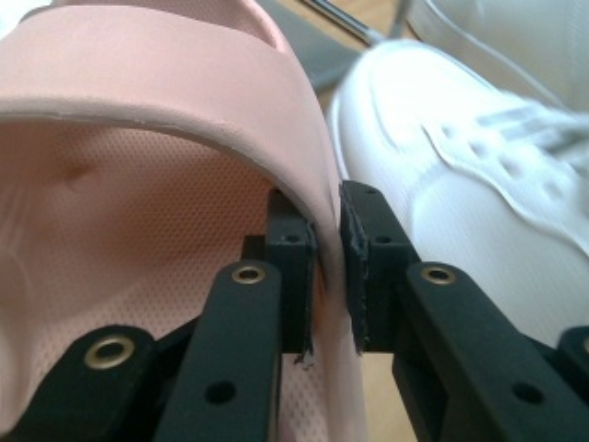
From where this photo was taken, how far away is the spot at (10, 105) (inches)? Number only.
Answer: 2.5
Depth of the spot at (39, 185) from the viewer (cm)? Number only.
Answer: 11.6
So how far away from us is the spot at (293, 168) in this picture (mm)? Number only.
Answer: 81
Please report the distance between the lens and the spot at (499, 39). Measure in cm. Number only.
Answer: 26.3
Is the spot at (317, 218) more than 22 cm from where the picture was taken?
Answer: no
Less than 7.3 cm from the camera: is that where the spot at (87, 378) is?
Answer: yes
